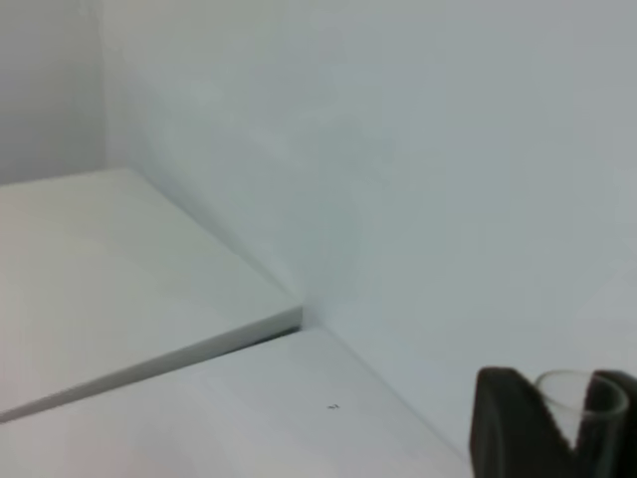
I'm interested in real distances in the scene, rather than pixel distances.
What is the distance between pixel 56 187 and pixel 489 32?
2.333 ft

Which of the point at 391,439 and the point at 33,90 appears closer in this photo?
the point at 391,439

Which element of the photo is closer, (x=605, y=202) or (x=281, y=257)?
(x=605, y=202)

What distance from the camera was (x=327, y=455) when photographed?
570 mm

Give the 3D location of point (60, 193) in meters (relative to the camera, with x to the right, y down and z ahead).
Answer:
(-0.375, -0.095, 0.924)

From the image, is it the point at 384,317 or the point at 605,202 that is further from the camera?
the point at 384,317

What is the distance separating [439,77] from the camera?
51.0 centimetres

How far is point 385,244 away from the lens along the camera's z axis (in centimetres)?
62.1

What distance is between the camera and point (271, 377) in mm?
647

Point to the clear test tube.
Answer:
[582, 393]

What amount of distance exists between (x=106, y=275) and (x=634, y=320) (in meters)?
0.59

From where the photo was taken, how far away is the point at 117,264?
788 mm

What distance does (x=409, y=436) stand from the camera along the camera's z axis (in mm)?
605

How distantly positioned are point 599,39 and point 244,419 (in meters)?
0.44

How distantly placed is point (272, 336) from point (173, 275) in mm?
152

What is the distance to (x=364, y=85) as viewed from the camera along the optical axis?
58.8 centimetres

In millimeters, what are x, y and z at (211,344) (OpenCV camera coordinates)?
(-110, 100, 691)

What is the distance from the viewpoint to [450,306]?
1.879ft
